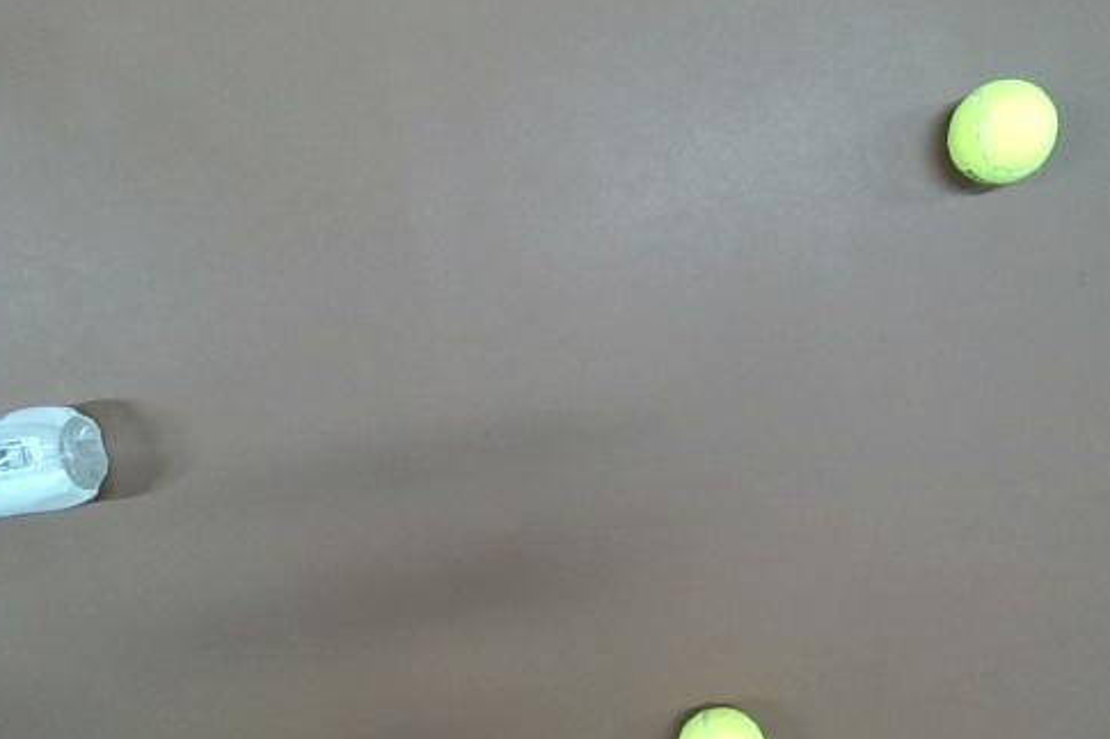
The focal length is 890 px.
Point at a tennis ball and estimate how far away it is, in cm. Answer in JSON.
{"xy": [1003, 122], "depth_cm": 56.0}
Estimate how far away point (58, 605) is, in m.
0.695
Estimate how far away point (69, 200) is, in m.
0.629
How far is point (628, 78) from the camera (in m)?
0.608
